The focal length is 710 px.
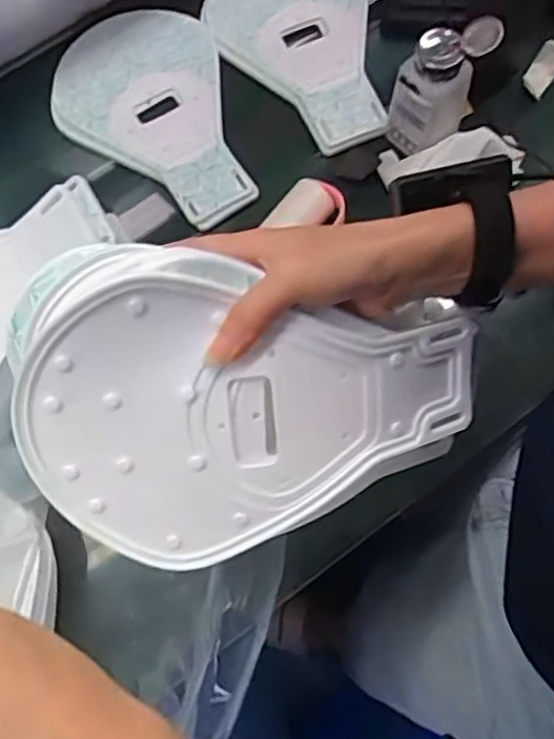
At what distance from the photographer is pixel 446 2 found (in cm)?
70.7

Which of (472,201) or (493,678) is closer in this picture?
(472,201)

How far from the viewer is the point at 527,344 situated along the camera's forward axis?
0.608 metres

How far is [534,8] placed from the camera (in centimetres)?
70.0

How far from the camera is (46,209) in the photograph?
561 millimetres

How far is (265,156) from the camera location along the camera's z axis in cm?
99.7

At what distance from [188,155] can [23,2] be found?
26.1cm

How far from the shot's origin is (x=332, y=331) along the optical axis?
0.376 m

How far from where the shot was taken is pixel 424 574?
693 millimetres

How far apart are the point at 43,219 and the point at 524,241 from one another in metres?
0.373

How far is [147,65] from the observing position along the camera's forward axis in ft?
2.394

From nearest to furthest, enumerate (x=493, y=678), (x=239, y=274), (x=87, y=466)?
(x=239, y=274), (x=87, y=466), (x=493, y=678)

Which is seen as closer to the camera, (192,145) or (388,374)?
(388,374)

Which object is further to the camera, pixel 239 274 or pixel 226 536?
pixel 226 536

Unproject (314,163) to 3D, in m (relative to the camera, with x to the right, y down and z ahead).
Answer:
(0.055, -0.299, 1.019)

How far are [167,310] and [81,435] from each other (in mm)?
87

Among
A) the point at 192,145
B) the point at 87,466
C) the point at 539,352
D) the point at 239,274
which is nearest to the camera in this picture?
the point at 239,274

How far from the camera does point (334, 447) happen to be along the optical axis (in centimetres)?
40.1

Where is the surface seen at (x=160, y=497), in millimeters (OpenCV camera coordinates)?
(-66, 72, 402)

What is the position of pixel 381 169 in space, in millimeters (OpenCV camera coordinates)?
(102, -195, 684)

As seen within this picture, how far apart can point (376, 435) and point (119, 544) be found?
0.531ft

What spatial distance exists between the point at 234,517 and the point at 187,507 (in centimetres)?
2.7

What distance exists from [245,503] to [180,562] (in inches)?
2.26
